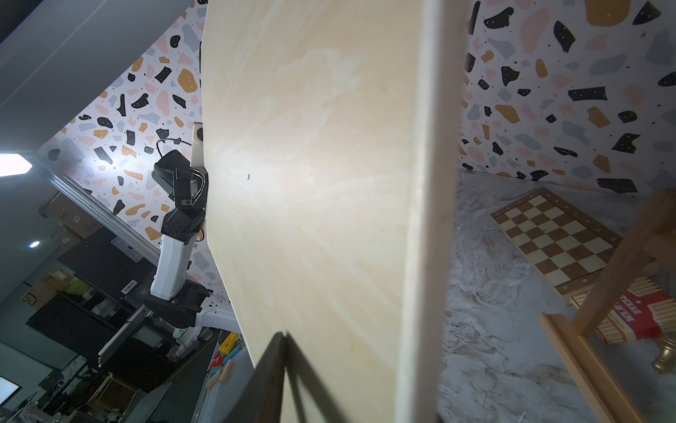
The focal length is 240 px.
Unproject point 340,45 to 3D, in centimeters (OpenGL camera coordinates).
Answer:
(0.2, 3.3, -5.1)

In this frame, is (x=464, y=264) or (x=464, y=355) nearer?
(x=464, y=355)

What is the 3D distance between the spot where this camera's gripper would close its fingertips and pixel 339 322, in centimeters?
3.4

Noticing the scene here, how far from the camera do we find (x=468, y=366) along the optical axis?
0.419 metres

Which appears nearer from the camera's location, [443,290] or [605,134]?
[443,290]

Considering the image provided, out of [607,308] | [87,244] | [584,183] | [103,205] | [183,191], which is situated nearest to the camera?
[607,308]

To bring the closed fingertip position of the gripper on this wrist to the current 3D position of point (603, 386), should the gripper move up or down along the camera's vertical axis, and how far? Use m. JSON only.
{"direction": "down", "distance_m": 0.141}

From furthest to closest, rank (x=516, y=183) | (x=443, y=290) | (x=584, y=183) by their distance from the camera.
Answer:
(x=516, y=183), (x=584, y=183), (x=443, y=290)

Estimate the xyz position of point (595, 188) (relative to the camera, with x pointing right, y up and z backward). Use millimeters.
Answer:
(566, 43, -510)

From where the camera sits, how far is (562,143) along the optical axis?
1.659 feet

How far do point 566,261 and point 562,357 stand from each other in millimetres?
165

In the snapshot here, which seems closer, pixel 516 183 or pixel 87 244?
pixel 516 183

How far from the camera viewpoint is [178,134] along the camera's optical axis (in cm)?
79.7

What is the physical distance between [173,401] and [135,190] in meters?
1.001

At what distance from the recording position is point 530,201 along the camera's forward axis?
53.3cm

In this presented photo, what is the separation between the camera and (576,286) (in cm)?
37.4

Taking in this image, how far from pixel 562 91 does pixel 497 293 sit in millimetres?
376

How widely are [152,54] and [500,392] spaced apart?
1.148 metres

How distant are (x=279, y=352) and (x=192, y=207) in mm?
416

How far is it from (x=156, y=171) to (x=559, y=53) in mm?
752

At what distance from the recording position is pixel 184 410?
3.377 ft

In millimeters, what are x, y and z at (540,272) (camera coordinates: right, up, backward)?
(370, -104, -423)

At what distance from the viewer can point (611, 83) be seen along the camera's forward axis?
377mm

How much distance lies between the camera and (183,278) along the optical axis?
22.88 inches

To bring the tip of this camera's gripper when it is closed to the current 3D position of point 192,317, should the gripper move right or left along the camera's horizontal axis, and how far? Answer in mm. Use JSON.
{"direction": "left", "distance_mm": 352}

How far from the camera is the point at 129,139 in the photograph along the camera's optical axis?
769 mm

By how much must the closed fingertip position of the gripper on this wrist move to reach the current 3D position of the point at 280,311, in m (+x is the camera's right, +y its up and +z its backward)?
(-0.024, 0.008, -0.011)
